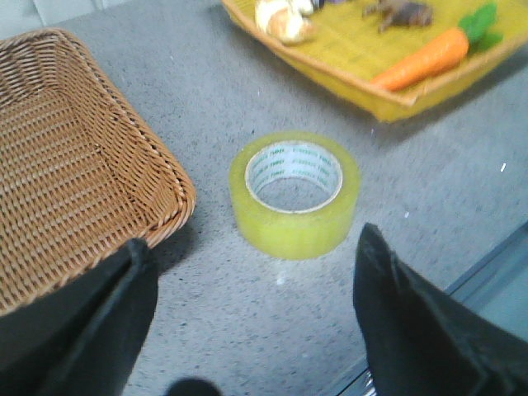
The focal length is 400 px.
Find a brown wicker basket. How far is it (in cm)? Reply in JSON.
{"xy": [91, 181], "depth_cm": 38.8}
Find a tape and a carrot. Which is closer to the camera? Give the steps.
Tape: pixel (308, 233), depth ≈ 31.1 cm
Carrot: pixel (442, 54), depth ≈ 44.5 cm
Depths: 31.1 < 44.5
Closer to the camera: tape
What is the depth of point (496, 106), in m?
0.46
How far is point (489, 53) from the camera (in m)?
0.40
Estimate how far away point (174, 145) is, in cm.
43.6
